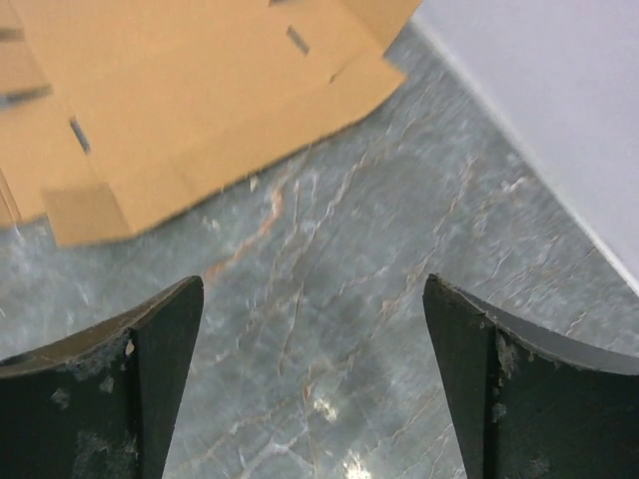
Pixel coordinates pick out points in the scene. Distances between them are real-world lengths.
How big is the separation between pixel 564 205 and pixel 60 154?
1.140 ft

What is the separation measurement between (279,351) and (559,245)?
7.80 inches

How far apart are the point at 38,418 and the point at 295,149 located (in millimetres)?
223

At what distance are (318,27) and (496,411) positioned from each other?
0.313 metres

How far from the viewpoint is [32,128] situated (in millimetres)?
262

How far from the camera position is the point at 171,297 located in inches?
4.83

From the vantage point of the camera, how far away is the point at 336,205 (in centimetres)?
26.0

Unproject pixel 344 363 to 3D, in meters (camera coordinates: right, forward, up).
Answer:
(0.016, 0.223, -0.071)

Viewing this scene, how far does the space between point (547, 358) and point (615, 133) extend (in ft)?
0.846

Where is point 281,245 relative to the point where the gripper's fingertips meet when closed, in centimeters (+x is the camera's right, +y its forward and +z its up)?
(-2.1, 9.7, 1.5)

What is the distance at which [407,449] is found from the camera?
0.685 ft

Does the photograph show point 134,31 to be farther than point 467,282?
Yes

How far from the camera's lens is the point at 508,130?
29.4 cm

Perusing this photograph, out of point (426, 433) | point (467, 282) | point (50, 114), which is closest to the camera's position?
point (426, 433)

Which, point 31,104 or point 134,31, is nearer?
point 31,104

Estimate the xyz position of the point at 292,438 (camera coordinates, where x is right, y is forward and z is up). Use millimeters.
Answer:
(-14, 207, -106)

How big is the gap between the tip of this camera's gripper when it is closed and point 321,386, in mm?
93

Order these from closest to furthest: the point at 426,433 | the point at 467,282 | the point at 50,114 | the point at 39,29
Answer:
the point at 426,433 → the point at 467,282 → the point at 50,114 → the point at 39,29

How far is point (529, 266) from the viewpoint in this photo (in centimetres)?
25.3

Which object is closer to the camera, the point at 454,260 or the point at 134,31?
the point at 454,260

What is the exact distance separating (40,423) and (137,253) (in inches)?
7.37

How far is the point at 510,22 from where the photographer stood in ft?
0.935

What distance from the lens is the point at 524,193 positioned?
27.4 centimetres

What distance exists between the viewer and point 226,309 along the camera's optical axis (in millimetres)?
229

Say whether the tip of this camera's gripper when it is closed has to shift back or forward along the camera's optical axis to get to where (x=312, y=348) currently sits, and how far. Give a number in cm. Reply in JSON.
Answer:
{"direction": "forward", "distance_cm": 7.5}

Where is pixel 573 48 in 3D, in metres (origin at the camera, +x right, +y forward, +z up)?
(0.170, 0.256, 0.127)

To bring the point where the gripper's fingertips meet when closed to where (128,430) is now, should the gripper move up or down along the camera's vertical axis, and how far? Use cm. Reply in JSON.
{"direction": "down", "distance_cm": 2.7}
